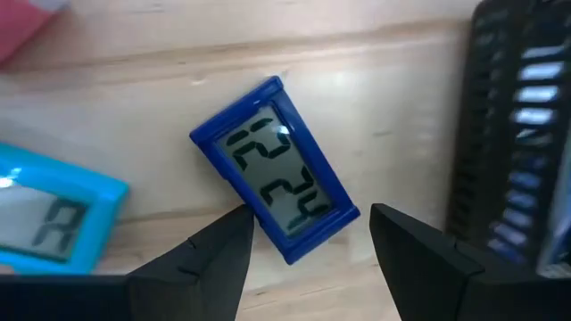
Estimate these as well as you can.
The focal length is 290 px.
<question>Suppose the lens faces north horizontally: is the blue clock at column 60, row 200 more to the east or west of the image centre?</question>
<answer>west</answer>
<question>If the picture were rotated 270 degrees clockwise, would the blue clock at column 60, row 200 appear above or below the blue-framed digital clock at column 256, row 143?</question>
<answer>below</answer>
